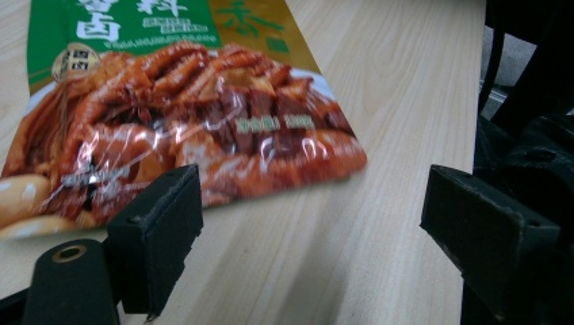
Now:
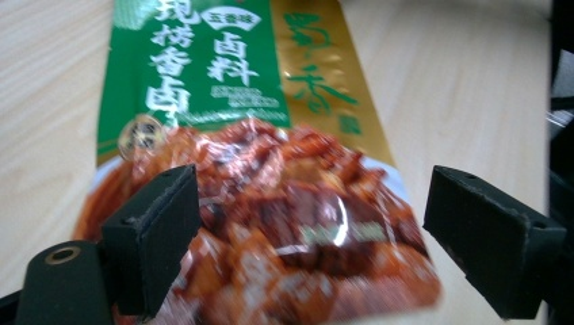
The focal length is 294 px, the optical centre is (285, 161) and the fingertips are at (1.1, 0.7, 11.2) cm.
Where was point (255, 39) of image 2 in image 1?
out of view
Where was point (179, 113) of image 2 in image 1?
[110, 41]
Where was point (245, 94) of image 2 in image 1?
[176, 23]
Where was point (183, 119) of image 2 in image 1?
[115, 46]
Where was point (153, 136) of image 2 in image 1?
[86, 60]
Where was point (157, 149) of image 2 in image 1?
[92, 70]
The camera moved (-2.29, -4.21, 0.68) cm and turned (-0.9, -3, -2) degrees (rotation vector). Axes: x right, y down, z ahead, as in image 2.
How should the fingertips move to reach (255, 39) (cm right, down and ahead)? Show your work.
Same point in image 1: out of view, so can't triangulate
Estimated depth ≈ 19.2 cm
Right of the camera = (x − centre x) × depth / focal length = (255 − 285) × 19.2 / 294 = -2.0 cm
Down from the camera = (y − centre y) × depth / focal length = (39 − 161) × 19.2 / 294 = -8.0 cm
Offset = (right, down, depth) − fingertips = (-2.0, -8.0, 19.2) − (1.1, 0.7, 11.2) = (-3.1, -8.7, 8.0) cm
Between the fingers? no
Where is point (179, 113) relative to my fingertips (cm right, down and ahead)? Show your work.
Same point in image 1: (110, 41)
Lens distortion: small
Corrected for the turn = (110, 41) rotated by (0.9, 3, 2) degrees = (133, 33)
Shift in y = 33 − 113 = -80 px
Pixels from centre = 33 − 161 = -128 px
Depth = (focal length × move down − pixels from centre × move ahead) / shift = (294 × (-4.21) − (-128) × 0.68) / (-80) = (-1237.74 − (-87.04)) / (-80) = -1150.7 / (-80) = 14.4 cm
Right of the camera = (x − centre x) × depth / focal length = (179 − 285) × 14.4 / 294 = -5.2 cm
Down from the camera = (y − centre y) × depth / focal length = (113 − 161) × 14.4 / 294 = -2.4 cm
Offset = (right, down, depth) − fingertips = (-5.2, -2.4, 14.4) − (1.1, 0.7, 11.2) = (-6.3, -3.1, 3.2) cm
Between the fingers? no
